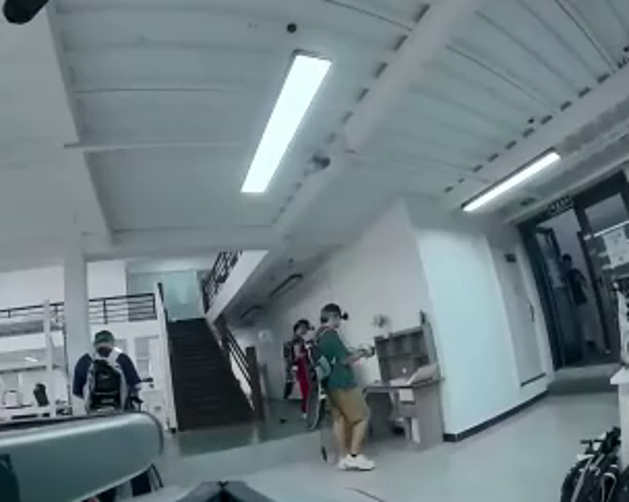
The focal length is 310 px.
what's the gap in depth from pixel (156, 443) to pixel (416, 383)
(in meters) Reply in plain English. Approximately 2.96 m.
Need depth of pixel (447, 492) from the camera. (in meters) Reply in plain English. Roughly 1.83 m from the viewpoint.
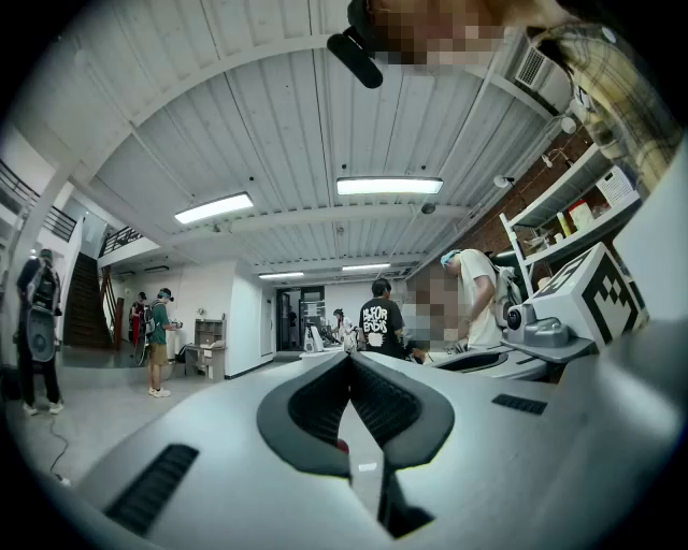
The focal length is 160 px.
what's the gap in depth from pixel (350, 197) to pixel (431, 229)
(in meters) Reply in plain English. Approximately 0.94 m.
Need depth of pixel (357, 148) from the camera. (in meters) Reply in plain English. Roughly 1.51 m from the viewpoint.
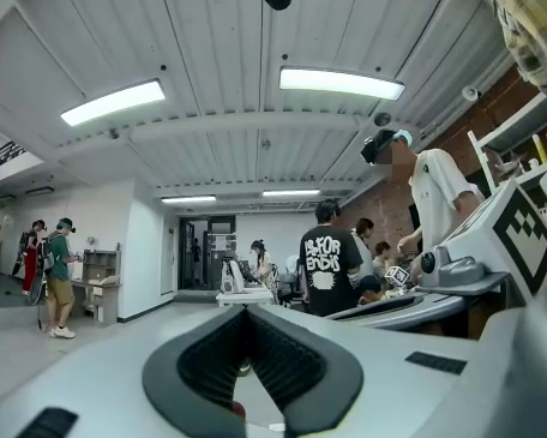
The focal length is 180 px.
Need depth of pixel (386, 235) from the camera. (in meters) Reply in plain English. Roughly 3.37 m from the viewpoint.
